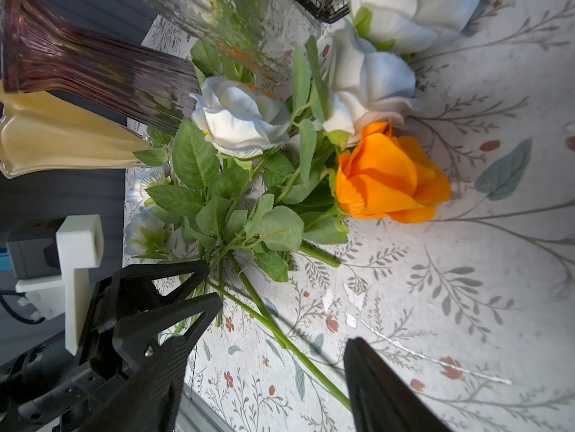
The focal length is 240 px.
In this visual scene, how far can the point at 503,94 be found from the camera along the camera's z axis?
0.481ft

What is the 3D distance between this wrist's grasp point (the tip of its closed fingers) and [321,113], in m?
0.12

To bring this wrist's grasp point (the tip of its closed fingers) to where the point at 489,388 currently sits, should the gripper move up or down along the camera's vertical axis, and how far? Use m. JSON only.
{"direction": "down", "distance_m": 0.041}

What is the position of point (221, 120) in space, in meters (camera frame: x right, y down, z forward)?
(-0.051, -0.068, 0.179)

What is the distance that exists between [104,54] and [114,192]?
0.57 m

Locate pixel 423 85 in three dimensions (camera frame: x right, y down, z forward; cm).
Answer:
(9.2, -8.4, 17.3)

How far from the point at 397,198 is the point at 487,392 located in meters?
0.12

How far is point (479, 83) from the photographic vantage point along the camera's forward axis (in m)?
0.15

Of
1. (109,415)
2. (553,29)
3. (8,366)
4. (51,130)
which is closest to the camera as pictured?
(109,415)

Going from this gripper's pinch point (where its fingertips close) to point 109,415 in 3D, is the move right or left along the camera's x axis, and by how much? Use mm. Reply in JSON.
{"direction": "left", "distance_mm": 39}

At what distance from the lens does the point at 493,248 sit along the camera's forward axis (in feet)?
0.48

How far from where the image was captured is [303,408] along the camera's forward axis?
0.753 feet

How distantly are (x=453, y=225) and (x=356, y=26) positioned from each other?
0.13 metres

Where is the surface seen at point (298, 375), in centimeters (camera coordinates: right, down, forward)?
(0.9, 14.1, 23.5)

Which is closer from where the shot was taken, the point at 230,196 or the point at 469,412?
the point at 469,412

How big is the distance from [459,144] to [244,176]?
17.2 centimetres

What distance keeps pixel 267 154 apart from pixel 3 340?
771 mm

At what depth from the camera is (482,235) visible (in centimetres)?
15.1

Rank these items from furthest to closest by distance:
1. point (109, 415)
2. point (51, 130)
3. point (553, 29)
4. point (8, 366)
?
point (51, 130) > point (8, 366) > point (553, 29) > point (109, 415)

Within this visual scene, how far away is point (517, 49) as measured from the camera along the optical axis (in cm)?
14.3

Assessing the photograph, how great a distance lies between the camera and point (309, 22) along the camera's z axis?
216mm

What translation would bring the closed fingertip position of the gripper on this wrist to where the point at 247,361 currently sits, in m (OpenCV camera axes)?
(-0.040, 0.109, 0.187)

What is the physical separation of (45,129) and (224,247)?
0.30 metres

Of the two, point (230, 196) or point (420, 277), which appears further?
point (230, 196)

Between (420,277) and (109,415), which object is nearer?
(109,415)

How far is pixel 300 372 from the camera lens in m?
0.23

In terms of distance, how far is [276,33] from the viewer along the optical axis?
0.21m
